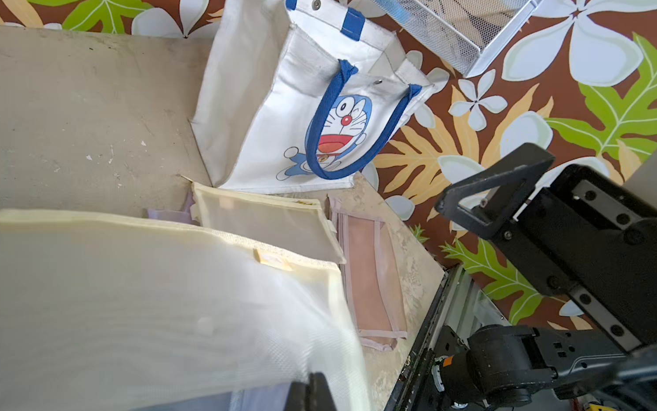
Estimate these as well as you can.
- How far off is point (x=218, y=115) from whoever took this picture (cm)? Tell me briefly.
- Point (x=218, y=115) has a depth from the camera of 44.5cm.
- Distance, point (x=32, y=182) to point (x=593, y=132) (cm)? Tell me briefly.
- Going straight from point (x=32, y=182) to point (x=593, y=132) covers 79.3cm.
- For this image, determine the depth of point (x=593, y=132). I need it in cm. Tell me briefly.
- In this image, the depth of point (x=593, y=132) is roughly 52.8cm.
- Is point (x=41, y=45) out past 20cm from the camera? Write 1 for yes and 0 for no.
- 1
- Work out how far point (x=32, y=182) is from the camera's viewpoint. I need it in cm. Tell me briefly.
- From the viewpoint of this photo, point (x=32, y=182) is 29.4cm away.
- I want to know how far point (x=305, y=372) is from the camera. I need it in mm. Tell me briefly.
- Point (x=305, y=372) appears at a camera distance of 216mm.
